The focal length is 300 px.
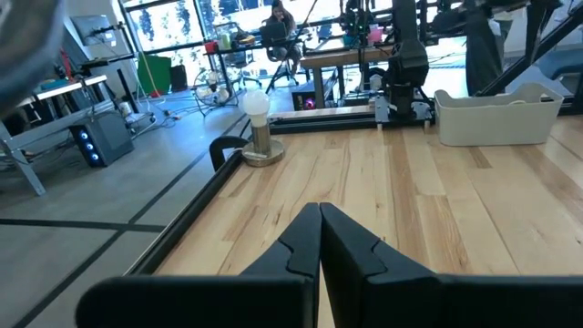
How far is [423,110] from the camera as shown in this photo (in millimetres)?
710

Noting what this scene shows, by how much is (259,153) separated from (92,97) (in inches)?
140.44

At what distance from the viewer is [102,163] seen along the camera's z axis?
3.225 meters

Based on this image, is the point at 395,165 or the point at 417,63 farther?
the point at 417,63

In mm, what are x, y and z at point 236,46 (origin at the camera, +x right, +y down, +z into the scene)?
(-755, -1602, 3894)

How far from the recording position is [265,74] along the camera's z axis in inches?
179.85

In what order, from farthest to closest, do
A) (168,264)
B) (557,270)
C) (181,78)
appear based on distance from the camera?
(181,78)
(168,264)
(557,270)

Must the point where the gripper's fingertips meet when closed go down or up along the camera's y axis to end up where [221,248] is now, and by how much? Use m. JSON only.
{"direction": "down", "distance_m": 0.099}

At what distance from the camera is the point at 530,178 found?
17.95 inches

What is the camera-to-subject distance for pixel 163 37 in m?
4.685

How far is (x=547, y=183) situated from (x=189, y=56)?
518.4cm

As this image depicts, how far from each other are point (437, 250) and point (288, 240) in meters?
0.348

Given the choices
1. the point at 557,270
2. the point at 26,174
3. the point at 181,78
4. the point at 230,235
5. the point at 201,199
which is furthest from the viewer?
the point at 181,78

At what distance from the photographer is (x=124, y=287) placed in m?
0.035

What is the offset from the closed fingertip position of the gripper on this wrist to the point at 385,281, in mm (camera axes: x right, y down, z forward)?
(7, 2, -56)

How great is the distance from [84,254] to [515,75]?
235.1 centimetres

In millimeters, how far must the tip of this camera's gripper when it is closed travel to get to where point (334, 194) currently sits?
404

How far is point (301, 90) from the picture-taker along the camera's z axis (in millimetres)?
2615

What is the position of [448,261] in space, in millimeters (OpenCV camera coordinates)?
(182, 110, 344)

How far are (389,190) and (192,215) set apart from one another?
1.095 ft

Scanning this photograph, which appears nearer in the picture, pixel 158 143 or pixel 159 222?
pixel 159 222

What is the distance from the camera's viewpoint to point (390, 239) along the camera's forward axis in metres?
0.391

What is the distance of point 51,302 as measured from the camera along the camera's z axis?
156.9cm

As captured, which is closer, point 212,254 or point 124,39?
point 212,254

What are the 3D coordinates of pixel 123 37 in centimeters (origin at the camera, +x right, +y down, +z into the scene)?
(-243.1, -184.9, 418.1)

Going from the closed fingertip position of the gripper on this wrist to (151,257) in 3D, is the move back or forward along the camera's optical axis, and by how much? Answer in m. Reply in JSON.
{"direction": "forward", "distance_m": 0.304}

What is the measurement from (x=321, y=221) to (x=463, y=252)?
33.9 cm
